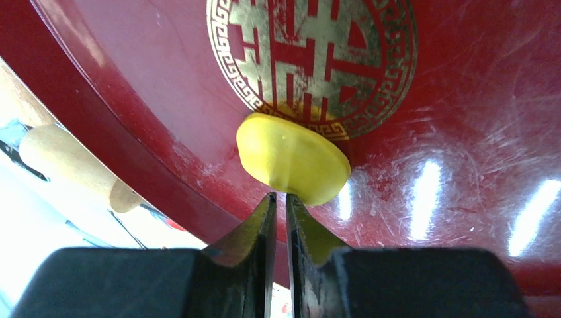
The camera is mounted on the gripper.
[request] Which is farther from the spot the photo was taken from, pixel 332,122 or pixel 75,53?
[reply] pixel 75,53
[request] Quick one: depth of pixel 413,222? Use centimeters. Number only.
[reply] 12.3
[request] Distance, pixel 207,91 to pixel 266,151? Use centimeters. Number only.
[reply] 3.7
